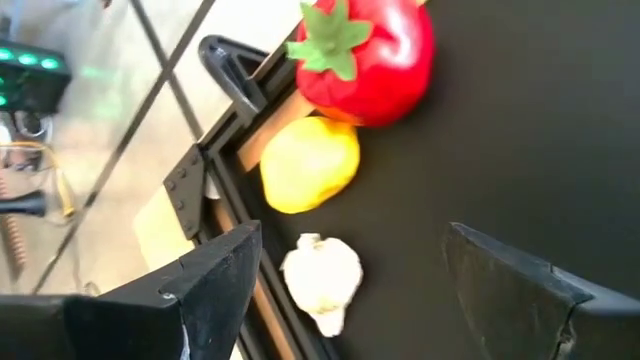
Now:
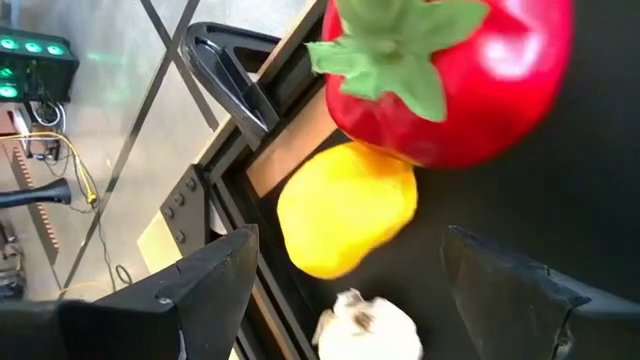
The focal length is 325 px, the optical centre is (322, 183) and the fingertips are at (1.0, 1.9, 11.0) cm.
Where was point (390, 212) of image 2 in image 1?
[341, 162]
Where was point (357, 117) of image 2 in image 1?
[315, 89]
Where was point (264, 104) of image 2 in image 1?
[257, 93]
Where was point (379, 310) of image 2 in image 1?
[332, 244]
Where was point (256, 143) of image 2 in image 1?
[248, 122]
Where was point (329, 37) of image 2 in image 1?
[300, 41]
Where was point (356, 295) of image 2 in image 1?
[316, 237]
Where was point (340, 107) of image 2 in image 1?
[305, 83]
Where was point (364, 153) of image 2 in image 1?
[323, 121]
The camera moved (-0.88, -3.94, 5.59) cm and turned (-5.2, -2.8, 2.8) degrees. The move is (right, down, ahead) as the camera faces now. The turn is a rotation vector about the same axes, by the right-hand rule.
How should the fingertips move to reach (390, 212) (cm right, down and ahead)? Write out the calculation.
In image 1: (341, 162)
Lens distortion: small
Without the rotation = (341, 162) rotated by (5.2, 2.8, -2.8) degrees = (355, 131)
Parallax in y = 131 - 212 = -81 px
Pixels from centre = 131 - 183 = -52 px
Depth = (focal length * move down - pixels from centre * move ahead) / parallax = (325 * (-3.94) - (-52) * 5.59) / (-81) = (-1280.5 - (-290.68)) / (-81) = -989.82 / (-81) = 12.2 cm
Right of the camera = (x - centre x) * depth / focal length = (390 - 322) * 12.2 / 325 = 2.6 cm
Down from the camera = (y - centre y) * depth / focal length = (212 - 183) * 12.2 / 325 = 1.1 cm
From the fingertips = (right, down, depth) - fingertips = (2.6, 1.1, 12.2) - (1.0, 1.9, 11.0) = (1.6, -0.8, 1.2) cm
Between the fingers? maybe
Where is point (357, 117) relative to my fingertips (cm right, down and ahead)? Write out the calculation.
In image 1: (315, 89)
Lens distortion: small
Without the rotation = (315, 89) rotated by (5.2, 2.8, -2.8) degrees = (325, 56)
Parallax in y = 56 - 117 = -61 px
Pixels from centre = 56 - 183 = -127 px
Depth = (focal length * move down - pixels from centre * move ahead) / parallax = (325 * (-3.94) - (-127) * 5.59) / (-61) = (-1280.5 - (-709.93)) / (-61) = -570.57 / (-61) = 9.4 cm
Right of the camera = (x - centre x) * depth / focal length = (357 - 322) * 9.4 / 325 = 1.0 cm
Down from the camera = (y - centre y) * depth / focal length = (117 - 183) * 9.4 / 325 = -1.9 cm
From the fingertips = (right, down, depth) - fingertips = (1.0, -1.9, 9.4) - (1.0, 1.9, 11.0) = (0.0, -3.8, -1.6) cm
Between the fingers? no
